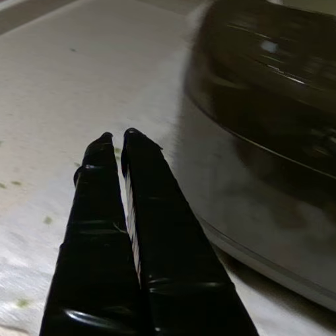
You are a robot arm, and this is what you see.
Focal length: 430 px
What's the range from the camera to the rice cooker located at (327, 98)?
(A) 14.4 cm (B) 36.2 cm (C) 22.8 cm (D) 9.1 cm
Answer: (C)
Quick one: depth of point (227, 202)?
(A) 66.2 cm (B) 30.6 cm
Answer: (B)
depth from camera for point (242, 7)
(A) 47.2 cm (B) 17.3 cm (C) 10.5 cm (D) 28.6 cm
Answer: (D)
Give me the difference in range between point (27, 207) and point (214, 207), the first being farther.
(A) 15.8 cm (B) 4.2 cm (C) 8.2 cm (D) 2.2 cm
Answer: (C)
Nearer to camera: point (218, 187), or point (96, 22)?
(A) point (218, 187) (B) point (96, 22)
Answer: (A)
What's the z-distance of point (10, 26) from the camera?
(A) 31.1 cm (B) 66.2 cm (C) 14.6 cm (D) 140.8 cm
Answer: (B)
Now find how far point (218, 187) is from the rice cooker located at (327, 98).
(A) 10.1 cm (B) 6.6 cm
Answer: (A)
